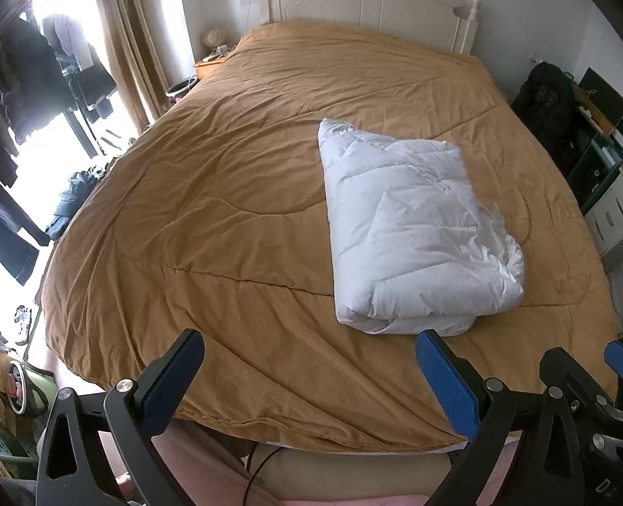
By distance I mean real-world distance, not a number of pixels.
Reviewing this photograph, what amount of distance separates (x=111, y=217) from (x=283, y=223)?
0.379 m

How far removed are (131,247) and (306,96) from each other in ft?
2.088

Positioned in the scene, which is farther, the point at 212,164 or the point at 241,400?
the point at 212,164

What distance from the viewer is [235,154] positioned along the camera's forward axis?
1.728 ft

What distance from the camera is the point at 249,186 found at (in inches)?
18.64

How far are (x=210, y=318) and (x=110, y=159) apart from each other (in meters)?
1.492

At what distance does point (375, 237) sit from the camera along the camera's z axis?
0.989 ft

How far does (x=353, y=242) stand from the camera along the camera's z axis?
317mm

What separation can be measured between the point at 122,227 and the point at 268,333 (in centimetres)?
37.2

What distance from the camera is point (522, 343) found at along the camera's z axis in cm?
30.2

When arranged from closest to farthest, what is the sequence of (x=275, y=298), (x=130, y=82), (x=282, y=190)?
(x=275, y=298) < (x=282, y=190) < (x=130, y=82)

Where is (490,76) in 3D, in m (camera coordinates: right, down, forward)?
(1.117, -1.107, 0.991)

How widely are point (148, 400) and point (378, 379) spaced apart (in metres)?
0.295

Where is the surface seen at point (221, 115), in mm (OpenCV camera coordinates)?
(-252, -388, 613)

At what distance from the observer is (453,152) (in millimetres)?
363

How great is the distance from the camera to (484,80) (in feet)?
3.037

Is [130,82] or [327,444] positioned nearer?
[327,444]

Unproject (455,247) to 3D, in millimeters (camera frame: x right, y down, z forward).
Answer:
(183, -8, 285)

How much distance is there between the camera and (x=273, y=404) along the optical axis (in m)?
0.280

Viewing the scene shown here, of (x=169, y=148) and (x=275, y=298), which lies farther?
(x=169, y=148)

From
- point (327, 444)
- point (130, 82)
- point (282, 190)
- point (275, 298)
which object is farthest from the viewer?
point (130, 82)

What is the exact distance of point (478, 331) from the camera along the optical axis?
0.325 m

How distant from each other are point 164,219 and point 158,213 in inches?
1.06
